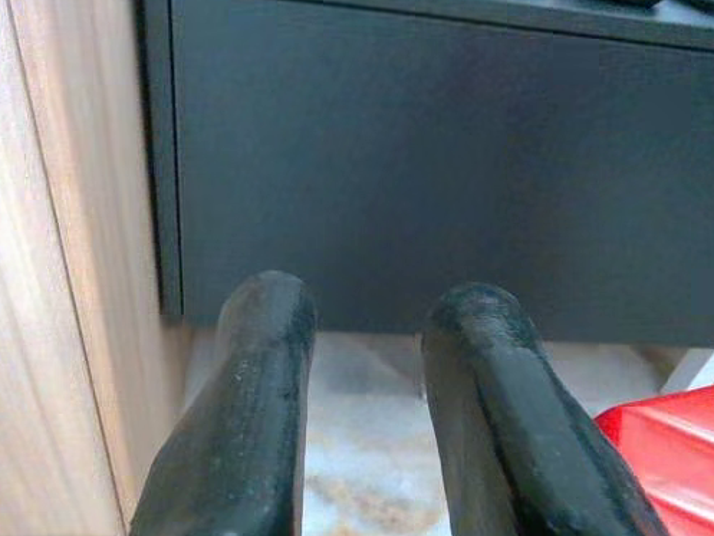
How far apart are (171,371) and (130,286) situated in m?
0.233

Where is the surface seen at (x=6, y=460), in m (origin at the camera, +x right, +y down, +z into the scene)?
(-0.283, 0.155, 0.451)

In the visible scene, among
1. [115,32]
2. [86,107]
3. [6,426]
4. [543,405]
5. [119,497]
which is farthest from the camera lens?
[119,497]

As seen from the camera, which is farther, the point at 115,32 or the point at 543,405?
the point at 115,32

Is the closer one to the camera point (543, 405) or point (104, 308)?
point (543, 405)

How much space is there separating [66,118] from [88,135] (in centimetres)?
3.5

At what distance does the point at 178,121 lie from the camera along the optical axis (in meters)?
0.472

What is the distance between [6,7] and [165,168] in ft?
0.780

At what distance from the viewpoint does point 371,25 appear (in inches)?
17.66

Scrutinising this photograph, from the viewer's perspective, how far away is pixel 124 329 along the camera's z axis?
0.439 m

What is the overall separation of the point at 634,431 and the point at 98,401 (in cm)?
35.1

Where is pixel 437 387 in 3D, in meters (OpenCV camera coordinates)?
(0.013, 0.020, 0.096)

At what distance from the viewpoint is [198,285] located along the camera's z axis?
0.577 m

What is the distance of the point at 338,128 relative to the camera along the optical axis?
1.624 ft

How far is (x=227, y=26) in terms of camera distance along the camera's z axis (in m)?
0.434

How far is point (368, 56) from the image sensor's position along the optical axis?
46.2 centimetres

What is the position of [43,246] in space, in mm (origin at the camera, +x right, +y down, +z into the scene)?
(-182, -13, 332)

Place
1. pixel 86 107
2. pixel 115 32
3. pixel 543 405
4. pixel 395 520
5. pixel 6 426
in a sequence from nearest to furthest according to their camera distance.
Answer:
pixel 543 405, pixel 86 107, pixel 115 32, pixel 6 426, pixel 395 520

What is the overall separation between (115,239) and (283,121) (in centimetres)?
16.8

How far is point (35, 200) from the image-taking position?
0.314 meters

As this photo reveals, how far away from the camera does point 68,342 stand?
37.8cm

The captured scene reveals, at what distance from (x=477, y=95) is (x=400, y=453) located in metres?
0.515

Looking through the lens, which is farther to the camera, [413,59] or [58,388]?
[413,59]
